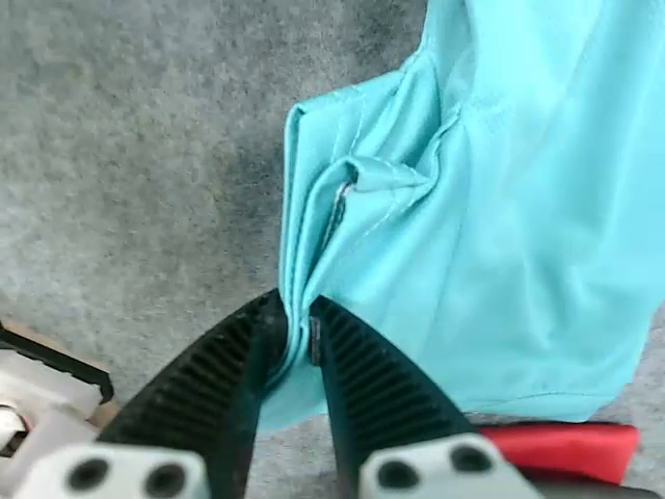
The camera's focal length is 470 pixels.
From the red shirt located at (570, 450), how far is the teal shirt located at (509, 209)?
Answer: Close to 0.153 metres.
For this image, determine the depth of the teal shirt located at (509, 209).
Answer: Roughly 0.182 metres from the viewpoint.
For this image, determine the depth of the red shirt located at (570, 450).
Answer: It's 0.252 metres away.
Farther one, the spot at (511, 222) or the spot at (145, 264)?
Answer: The spot at (145, 264) is the more distant one.
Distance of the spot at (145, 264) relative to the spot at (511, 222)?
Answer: Around 0.160 metres.
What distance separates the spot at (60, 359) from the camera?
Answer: It's about 0.244 metres away.
